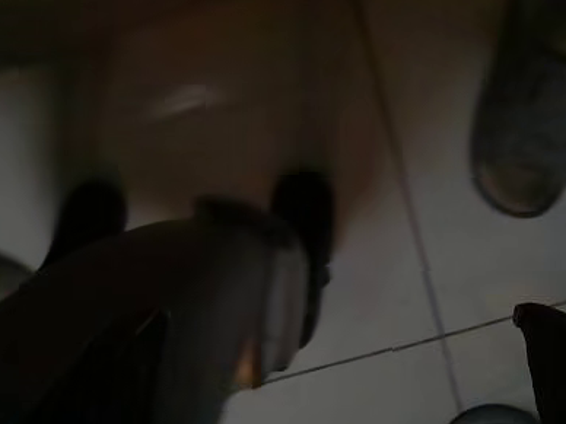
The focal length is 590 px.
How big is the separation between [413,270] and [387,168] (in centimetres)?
10.4

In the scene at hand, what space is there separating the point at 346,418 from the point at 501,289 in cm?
20.9

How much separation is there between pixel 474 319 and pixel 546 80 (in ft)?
0.770

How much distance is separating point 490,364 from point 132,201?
0.400 m

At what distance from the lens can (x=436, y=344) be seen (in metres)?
0.588

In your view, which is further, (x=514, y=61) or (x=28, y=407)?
(x=514, y=61)

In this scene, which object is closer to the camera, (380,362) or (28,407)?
(28,407)

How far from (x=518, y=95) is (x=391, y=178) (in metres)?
0.135

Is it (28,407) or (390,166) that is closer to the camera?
(28,407)

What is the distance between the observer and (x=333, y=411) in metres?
0.612

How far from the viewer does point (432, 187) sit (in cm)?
57.1

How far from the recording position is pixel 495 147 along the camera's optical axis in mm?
538

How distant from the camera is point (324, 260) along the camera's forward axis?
22.95 inches

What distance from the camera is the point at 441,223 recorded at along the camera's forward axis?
57.4 cm

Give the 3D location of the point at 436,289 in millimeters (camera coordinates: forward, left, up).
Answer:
(580, -153, -77)

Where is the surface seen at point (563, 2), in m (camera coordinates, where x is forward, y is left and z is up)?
(0.524, -0.249, 0.186)

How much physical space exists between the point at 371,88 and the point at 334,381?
29.8cm

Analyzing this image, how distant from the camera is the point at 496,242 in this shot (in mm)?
568

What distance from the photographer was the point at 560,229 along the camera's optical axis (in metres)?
0.556

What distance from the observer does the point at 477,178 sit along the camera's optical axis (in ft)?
1.828

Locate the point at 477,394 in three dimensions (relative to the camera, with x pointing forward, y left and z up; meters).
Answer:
(0.589, -0.199, -0.186)
